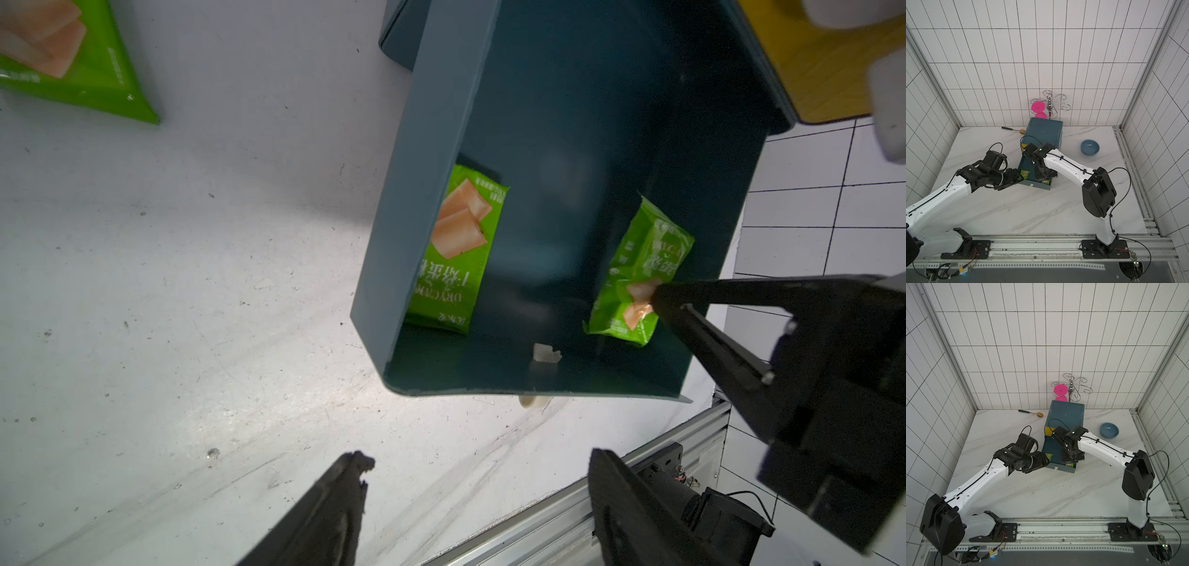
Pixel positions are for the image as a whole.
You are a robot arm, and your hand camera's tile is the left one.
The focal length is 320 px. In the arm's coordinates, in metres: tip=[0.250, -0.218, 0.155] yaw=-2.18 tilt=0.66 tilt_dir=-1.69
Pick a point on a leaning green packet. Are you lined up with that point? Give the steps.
Leaning green packet: at (457, 249)
Where the gripper would land, going straight down: (345, 332)
Error right in the image ≈ 0.031 m
Error up in the image ≈ 0.055 m
Image right, in the arm's axes = (cos(yaw), sin(yaw)) = (cos(-2.18), sin(-2.18)) = (-0.572, -0.820)
Image up, in the arm's axes = (-sin(yaw), cos(yaw)) = (0.820, -0.572)
Move = error right × image right + error up × image up = 0.031 × (-0.572, -0.820) + 0.055 × (0.820, -0.572) = (0.027, -0.057) m
New position = tip + move = (0.250, -0.218) + (0.027, -0.057) = (0.277, -0.275) m
Length of the move = √(0.027² + (-0.057)²) = 0.063 m
Lined up (within 0.02 m)? 0.063 ≥ 0.02, so no
